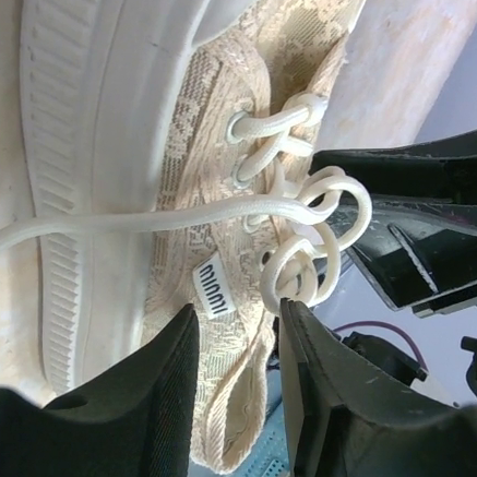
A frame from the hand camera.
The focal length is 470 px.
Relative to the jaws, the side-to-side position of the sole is 2.9 centimetres to the left.
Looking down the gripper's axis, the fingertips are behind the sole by 1.7 centimetres.
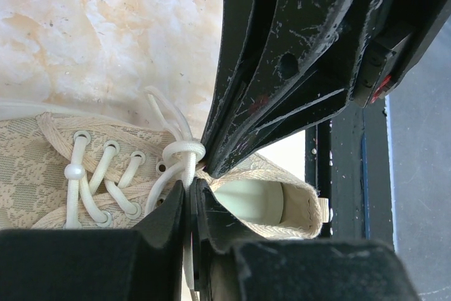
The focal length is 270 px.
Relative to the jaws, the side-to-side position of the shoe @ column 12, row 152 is 9.1 centimetres to the left.
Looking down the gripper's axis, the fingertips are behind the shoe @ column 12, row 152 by 0.5 centimetres.
